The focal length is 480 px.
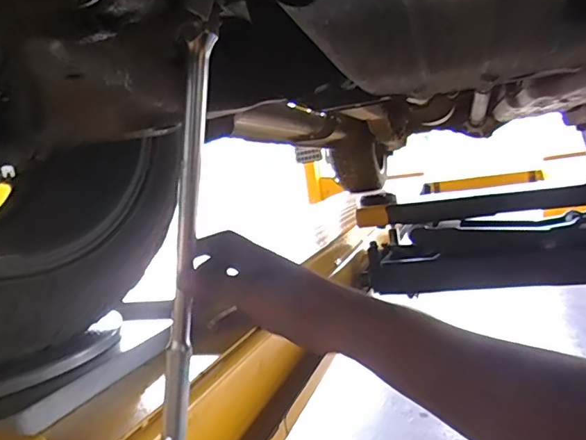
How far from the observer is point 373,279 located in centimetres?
124.5

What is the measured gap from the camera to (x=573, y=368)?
360 mm

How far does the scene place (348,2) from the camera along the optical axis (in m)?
0.28

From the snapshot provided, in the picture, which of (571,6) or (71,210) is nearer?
(571,6)

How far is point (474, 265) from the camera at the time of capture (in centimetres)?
113.1

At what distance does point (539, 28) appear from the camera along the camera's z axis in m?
0.34

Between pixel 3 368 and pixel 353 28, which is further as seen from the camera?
pixel 3 368

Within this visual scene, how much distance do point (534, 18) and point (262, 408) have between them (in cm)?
49.3

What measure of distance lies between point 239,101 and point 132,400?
40.3 centimetres

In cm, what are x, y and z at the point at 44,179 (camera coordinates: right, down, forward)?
(-41.2, -6.8, 85.5)

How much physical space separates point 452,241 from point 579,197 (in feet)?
1.04

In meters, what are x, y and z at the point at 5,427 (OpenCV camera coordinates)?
(-0.262, 0.190, 0.474)

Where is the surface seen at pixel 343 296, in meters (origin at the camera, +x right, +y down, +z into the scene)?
(0.040, 0.059, 0.366)

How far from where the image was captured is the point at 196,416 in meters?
0.54

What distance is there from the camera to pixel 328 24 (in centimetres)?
31.2

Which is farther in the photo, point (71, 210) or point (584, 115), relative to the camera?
point (584, 115)

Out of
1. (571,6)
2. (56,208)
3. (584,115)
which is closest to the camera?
(571,6)

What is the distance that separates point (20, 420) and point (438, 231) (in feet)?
3.25

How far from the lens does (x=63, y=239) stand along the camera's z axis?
90.4cm

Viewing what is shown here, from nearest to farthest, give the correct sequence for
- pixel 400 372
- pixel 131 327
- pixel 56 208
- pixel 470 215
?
pixel 400 372, pixel 131 327, pixel 56 208, pixel 470 215

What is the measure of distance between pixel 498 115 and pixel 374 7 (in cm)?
232.6

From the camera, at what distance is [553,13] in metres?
0.32

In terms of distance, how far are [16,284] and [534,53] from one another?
566 mm
